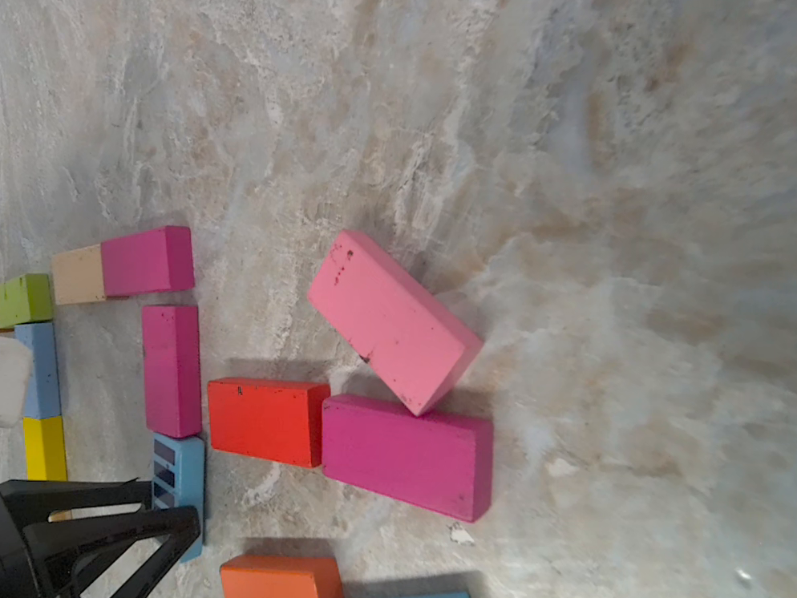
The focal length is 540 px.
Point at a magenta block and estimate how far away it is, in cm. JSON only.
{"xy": [414, 459], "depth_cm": 18.2}
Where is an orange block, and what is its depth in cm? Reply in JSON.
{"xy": [281, 592], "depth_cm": 22.9}
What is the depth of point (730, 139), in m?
0.134
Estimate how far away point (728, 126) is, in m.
0.134
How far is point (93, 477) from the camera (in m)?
0.354
